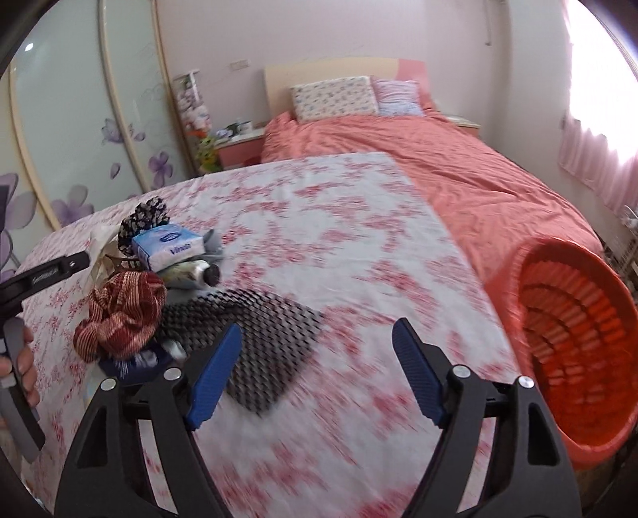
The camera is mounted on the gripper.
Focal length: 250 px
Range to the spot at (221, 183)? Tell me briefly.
Somewhere near 0.364 metres.
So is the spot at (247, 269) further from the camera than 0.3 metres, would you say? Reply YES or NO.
NO
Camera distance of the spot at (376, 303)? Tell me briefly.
I'd estimate 0.171 metres.
